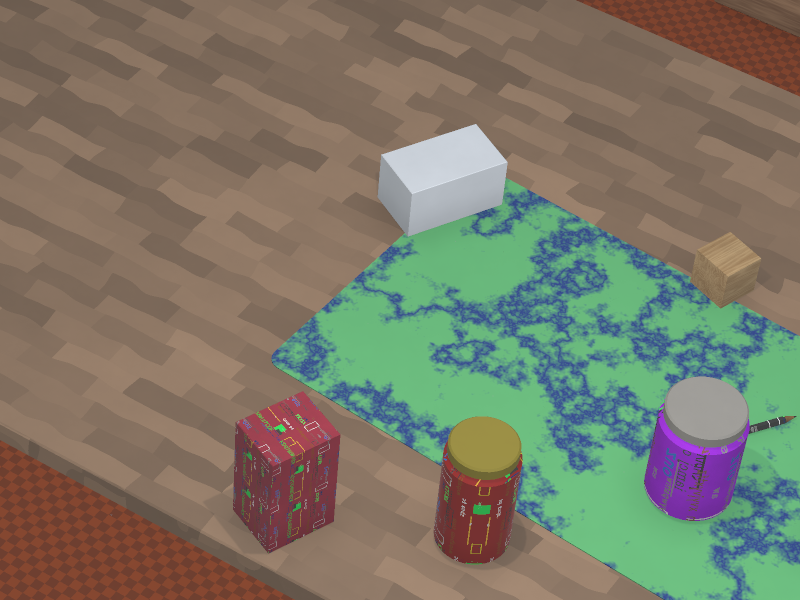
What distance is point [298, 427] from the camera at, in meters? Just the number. 2.3
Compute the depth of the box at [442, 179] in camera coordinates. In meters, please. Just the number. 2.7
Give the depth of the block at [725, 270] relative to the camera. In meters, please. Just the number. 2.6
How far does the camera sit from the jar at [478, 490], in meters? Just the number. 2.3
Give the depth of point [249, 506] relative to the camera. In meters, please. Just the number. 2.4
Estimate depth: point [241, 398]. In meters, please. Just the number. 2.5
